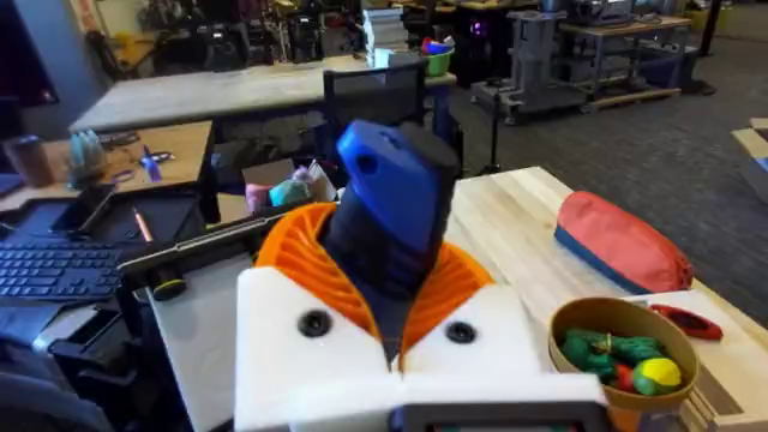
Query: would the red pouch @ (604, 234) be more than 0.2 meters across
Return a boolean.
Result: false
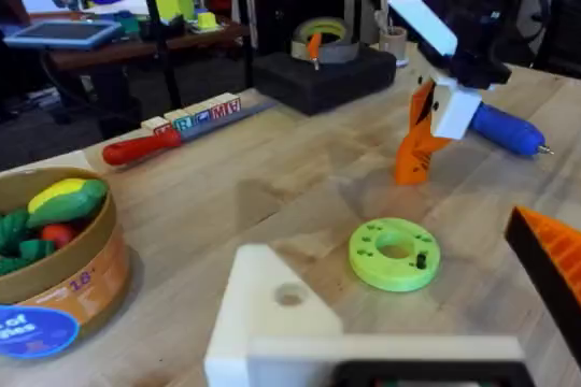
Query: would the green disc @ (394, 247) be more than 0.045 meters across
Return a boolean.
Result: true
